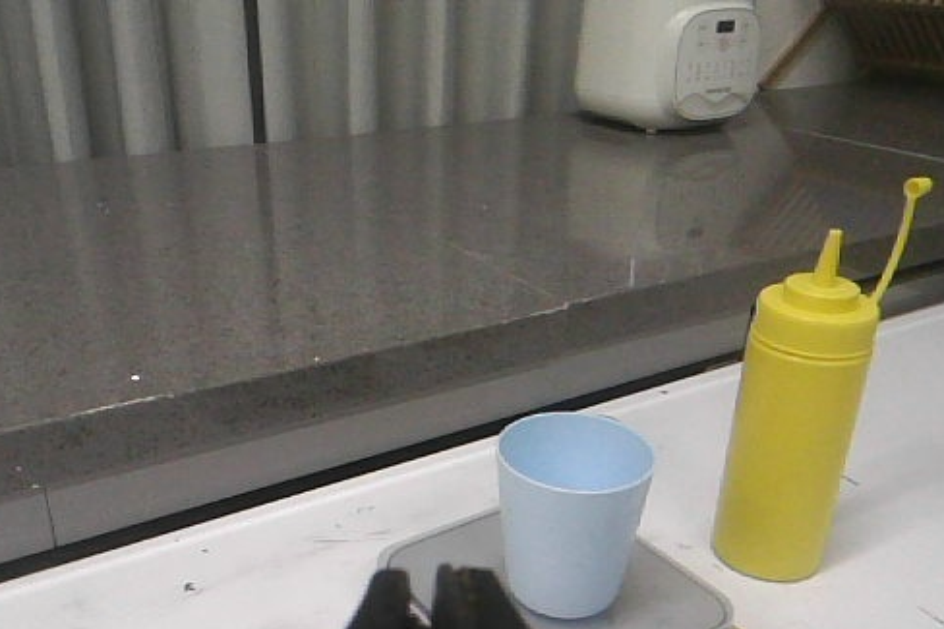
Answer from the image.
For a person standing where the camera is and facing the same way, which hand, left or right, is nearer to the bottle @ (813, 328)?

Right.

To give the bottle @ (813, 328) more sideways clearance from the cup, which way should the bottle @ (813, 328) be slid in the image, left or right?

Right.

